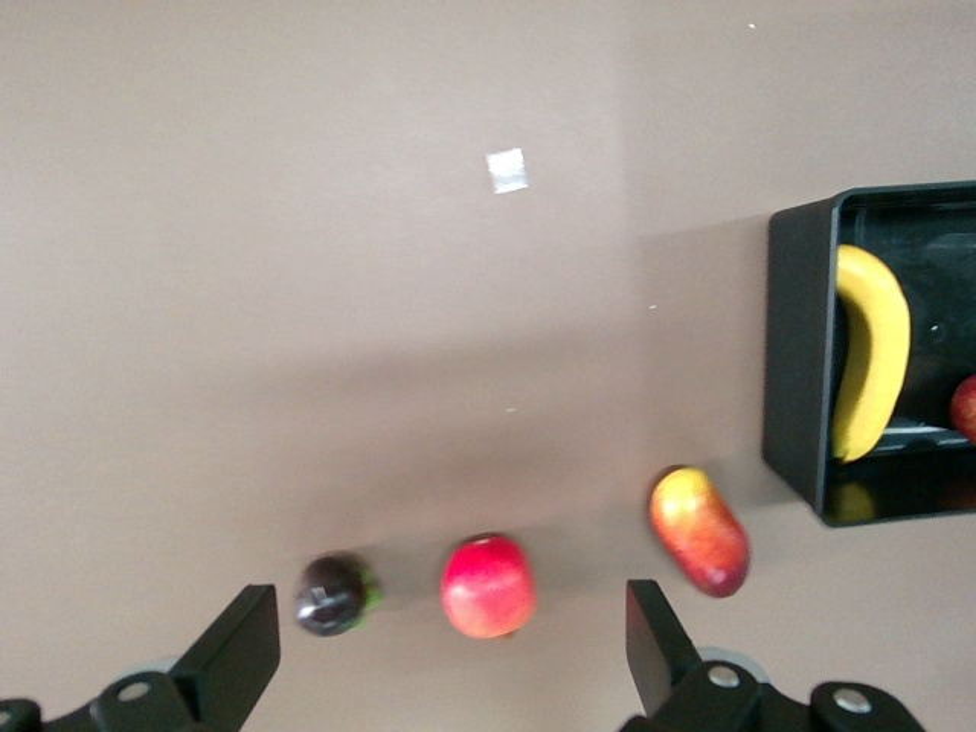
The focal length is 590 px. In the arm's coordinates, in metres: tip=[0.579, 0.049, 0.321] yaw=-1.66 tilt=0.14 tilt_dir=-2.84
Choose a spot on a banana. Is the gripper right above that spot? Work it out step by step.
Banana: pixel (870, 290)
Where the gripper would land: (458, 360)
Error right in the picture ≈ 0.321 m
Error up in the picture ≈ 0.055 m
Picture right, in the arm's axes = (cos(yaw), sin(yaw)) = (cos(-1.66), sin(-1.66)) = (-0.089, -0.996)
Picture up, in the arm's axes = (-sin(yaw), cos(yaw)) = (0.996, -0.089)
Move = error right * picture right + error up * picture up = 0.321 * (-0.089, -0.996) + 0.055 * (0.996, -0.089) = (0.026, -0.325) m
Goal = tip + move = (0.579, 0.049) + (0.026, -0.325) = (0.605, -0.276) m
Length of the move = sqrt(0.026^2 + (-0.325)^2) = 0.326 m
Lined up (within 0.02 m)? 0.326 >= 0.02, so no
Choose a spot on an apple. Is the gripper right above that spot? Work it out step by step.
Apple: pixel (485, 583)
Where the gripper would land: (458, 360)
Error right in the picture ≈ 0.017 m
Error up in the picture ≈ -0.164 m
Picture right, in the arm's axes = (cos(yaw), sin(yaw)) = (cos(-1.66), sin(-1.66)) = (-0.089, -0.996)
Picture up, in the arm's axes = (-sin(yaw), cos(yaw)) = (0.996, -0.089)
Move = error right * picture right + error up * picture up = 0.017 * (-0.089, -0.996) + (-0.164) * (0.996, -0.089) = (-0.165, -0.002) m
Goal = tip + move = (0.579, 0.049) + (-0.165, -0.002) = (0.414, 0.047) m
Length of the move = sqrt((-0.165)^2 + (-0.002)^2) = 0.165 m
Lined up (within 0.02 m)? 0.165 >= 0.02, so no
